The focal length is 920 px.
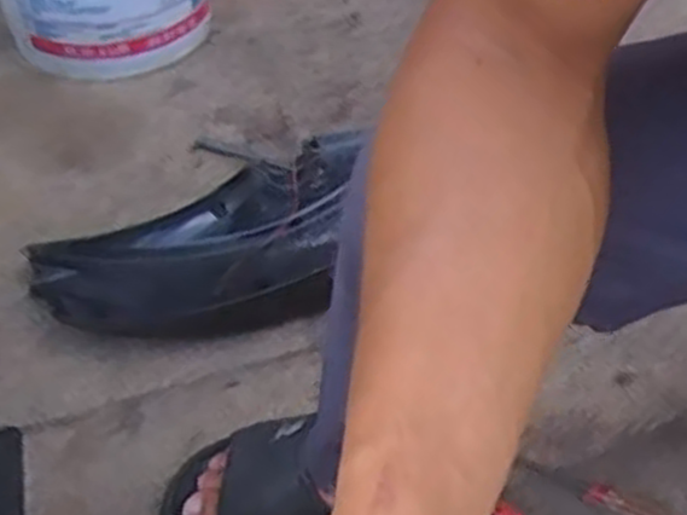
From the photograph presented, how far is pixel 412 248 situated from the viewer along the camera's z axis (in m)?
0.31

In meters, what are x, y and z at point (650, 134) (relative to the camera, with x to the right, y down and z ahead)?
(0.141, -0.056, 0.408)

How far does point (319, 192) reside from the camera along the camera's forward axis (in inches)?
39.81

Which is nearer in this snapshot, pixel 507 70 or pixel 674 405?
pixel 507 70

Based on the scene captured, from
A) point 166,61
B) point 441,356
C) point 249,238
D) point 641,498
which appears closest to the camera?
point 441,356

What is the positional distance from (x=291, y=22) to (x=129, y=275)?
50.0cm

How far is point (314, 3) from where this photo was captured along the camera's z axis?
1.35 m

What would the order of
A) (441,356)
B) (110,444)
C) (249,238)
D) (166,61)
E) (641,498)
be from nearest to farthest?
(441,356) → (641,498) → (110,444) → (249,238) → (166,61)

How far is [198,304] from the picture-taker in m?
0.96

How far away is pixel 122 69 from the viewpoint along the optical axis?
1193mm

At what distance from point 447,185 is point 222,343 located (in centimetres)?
62.3

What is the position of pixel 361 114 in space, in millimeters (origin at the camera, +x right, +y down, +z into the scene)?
(23, -176, 1137)

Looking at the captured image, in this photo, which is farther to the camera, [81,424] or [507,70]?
[81,424]

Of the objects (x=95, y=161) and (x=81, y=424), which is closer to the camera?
(x=81, y=424)

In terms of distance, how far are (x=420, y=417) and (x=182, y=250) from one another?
712 millimetres

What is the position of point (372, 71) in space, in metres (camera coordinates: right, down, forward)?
(0.038, -0.243, 1.209)

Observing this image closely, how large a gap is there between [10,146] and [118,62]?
0.594 ft

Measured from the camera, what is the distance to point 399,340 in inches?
11.77

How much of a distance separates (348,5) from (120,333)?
665 millimetres

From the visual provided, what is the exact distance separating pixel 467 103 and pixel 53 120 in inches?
34.58

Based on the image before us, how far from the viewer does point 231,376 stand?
0.89 m

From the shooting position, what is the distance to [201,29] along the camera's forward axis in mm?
1231

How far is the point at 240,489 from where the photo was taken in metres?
0.75
